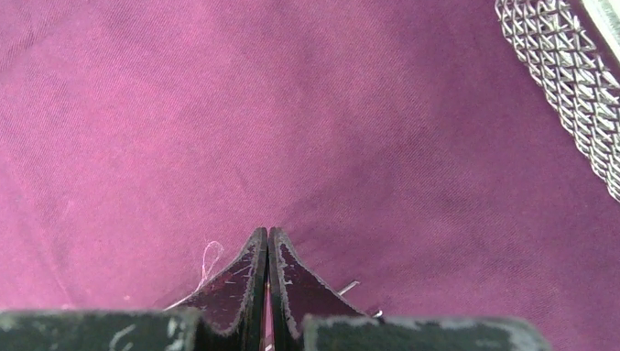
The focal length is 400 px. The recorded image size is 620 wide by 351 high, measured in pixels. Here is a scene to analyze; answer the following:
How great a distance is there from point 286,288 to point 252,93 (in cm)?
8.4

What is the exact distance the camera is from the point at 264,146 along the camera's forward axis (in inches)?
6.07

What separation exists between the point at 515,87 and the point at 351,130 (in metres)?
0.058

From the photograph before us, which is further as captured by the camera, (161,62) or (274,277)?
(161,62)

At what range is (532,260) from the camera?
6.13 inches

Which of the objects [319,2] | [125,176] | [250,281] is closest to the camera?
[250,281]

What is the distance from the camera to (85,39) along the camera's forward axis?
5.85 inches

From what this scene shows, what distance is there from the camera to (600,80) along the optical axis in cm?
9.2

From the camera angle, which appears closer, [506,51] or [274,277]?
[274,277]

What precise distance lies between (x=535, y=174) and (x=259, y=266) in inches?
4.22

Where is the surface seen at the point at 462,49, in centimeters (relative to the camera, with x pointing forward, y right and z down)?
(14.1, 5.2, -4.3)

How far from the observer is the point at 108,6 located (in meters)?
0.145

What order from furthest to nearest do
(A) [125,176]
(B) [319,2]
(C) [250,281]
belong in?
1. (A) [125,176]
2. (B) [319,2]
3. (C) [250,281]

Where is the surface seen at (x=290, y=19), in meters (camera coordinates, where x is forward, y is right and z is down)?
(0.143, -0.007, -0.056)

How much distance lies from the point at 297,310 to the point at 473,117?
0.103 m

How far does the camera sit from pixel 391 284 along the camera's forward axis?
16.4 centimetres

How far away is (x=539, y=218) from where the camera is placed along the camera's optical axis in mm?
152

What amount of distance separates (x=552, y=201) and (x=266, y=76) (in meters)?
0.114

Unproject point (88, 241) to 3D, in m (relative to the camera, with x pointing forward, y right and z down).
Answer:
(0.170, -0.100, 0.030)

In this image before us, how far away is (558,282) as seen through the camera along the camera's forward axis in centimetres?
15.7

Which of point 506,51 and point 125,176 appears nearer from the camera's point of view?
point 506,51

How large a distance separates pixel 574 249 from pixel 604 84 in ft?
0.278

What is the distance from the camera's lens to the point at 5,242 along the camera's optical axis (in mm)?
174
